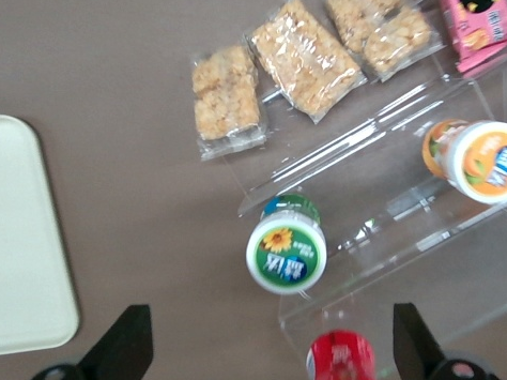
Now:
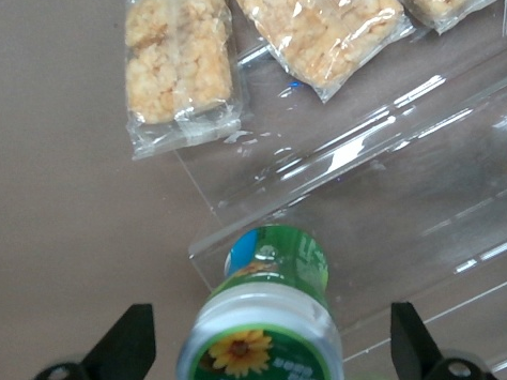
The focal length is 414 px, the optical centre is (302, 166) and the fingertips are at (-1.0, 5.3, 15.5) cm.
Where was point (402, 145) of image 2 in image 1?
[362, 146]
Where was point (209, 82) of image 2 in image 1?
[247, 114]
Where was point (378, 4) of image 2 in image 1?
[345, 66]
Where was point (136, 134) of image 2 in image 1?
[202, 145]
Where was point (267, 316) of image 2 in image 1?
[290, 222]
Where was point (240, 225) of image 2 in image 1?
[267, 196]
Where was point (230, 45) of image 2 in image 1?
[257, 90]
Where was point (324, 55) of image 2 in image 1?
[315, 95]
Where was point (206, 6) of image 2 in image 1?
[243, 67]
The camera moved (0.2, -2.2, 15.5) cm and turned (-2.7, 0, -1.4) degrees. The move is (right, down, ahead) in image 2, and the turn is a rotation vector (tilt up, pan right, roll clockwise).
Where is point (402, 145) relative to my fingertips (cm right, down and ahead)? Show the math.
Same point in image 1: (362, 146)
Lens distortion: small
Without the rotation = (362, 146) rotated by (2.7, 0, 1.4) degrees = (363, 128)
Disparity in x = 363 - 402 = -39 px
Pixels from centre = 363 - 302 = 61 px
Depth = (focal length * move right - pixels from centre * move ahead) / disparity = (414 * 0.2 - 61 * 15.5) / (-39) = (82.8 - 945.5) / (-39) = -862.7 / (-39) = 22.1 cm
Right of the camera = (x - centre x) * depth / focal length = (402 - 302) * 22.1 / 414 = 5.3 cm
Down from the camera = (y - centre y) * depth / focal length = (145 - 166) * 22.1 / 414 = -1.1 cm
From the fingertips = (right, down, depth) - fingertips = (5.3, -1.1, 22.1) - (-1.0, 5.3, 15.5) = (6.3, -6.4, 6.6) cm
Would closing now pinch that exact spot? no
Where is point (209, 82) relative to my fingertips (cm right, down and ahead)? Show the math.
Same point in image 1: (247, 114)
Lens distortion: small
Without the rotation = (247, 114) rotated by (2.7, 0, 1.4) degrees = (248, 93)
Disparity in x = 248 - 209 = 39 px
Pixels from centre = 248 - 302 = -54 px
Depth = (focal length * move right - pixels from centre * move ahead) / disparity = (414 * 0.2 - (-54) * 15.5) / 39 = (82.8 - (-837)) / 39 = 919.8 / 39 = 23.6 cm
Right of the camera = (x - centre x) * depth / focal length = (209 - 302) * 23.6 / 414 = -5.3 cm
Down from the camera = (y - centre y) * depth / focal length = (82 - 166) * 23.6 / 414 = -4.8 cm
From the fingertips = (right, down, depth) - fingertips = (-5.3, -4.8, 23.6) - (-1.0, 5.3, 15.5) = (-4.3, -10.1, 8.1) cm
Would closing now pinch that exact spot? no
